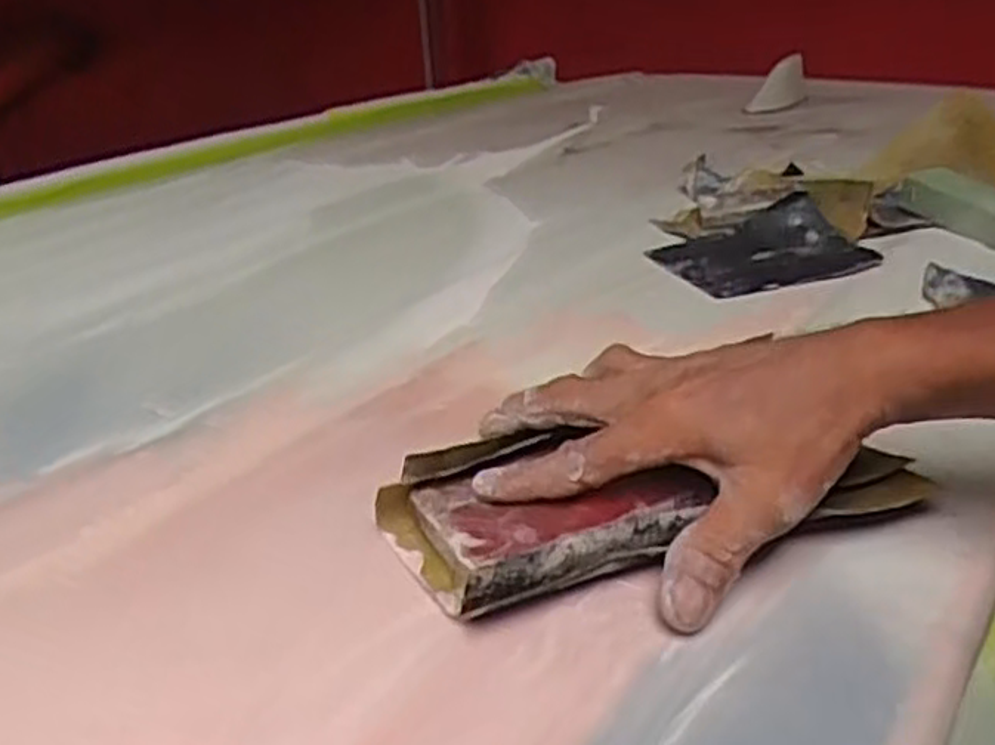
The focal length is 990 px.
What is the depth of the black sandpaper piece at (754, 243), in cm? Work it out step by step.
Endpoints: (645, 254), (882, 258)
Real size ≈ 18.3 cm
Size in pixels = √((882 - 645)² + (258 - 254)²) = 237 px
Distance from the camera = focal length × real size / size in pixels = 990 × 18.3 / 237 = 76.4 cm
